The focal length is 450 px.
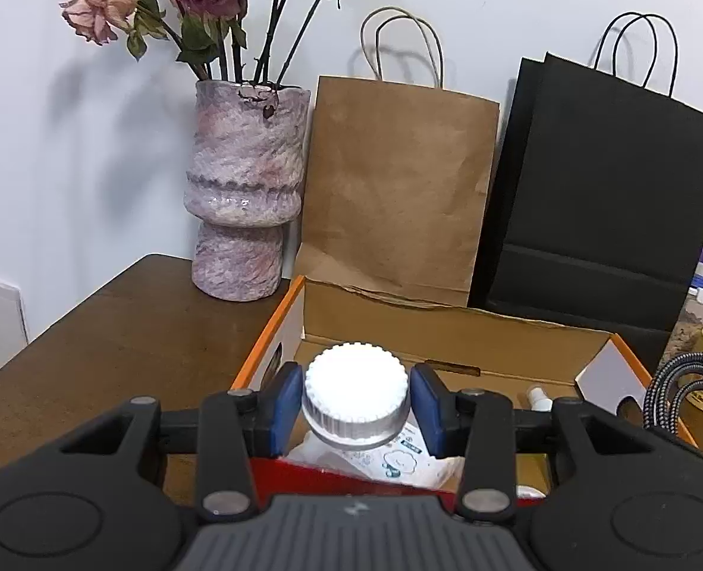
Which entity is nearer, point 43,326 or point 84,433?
point 84,433

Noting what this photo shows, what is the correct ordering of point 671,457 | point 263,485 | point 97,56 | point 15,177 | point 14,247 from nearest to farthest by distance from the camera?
point 671,457, point 263,485, point 97,56, point 15,177, point 14,247

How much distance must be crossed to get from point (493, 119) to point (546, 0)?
7.13 inches

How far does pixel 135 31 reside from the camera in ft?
1.096

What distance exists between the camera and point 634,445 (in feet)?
0.244

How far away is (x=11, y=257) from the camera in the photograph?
65.8 cm

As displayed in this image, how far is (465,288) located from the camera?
49.4cm

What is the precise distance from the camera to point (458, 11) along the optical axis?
1.442ft

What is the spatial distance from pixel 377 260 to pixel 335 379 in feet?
1.211

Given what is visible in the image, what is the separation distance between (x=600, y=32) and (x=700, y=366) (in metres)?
0.453

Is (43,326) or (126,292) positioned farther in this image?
(43,326)

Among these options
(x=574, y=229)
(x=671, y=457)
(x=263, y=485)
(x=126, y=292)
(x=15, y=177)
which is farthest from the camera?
(x=15, y=177)

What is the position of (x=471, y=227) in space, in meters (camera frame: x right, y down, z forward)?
(0.133, -0.063, 0.476)

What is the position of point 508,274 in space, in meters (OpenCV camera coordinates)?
(0.163, -0.010, 0.442)

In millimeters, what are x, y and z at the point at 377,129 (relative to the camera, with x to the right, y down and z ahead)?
(28, -168, 460)

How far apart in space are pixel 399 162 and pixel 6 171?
68.0 cm

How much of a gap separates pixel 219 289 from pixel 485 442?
0.445 m

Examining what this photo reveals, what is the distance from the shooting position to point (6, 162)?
0.584m

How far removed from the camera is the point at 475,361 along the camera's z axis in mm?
433

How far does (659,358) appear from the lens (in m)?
0.454

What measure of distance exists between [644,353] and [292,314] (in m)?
0.419

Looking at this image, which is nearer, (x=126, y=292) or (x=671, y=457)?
(x=671, y=457)

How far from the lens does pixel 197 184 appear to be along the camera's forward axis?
1.440 feet
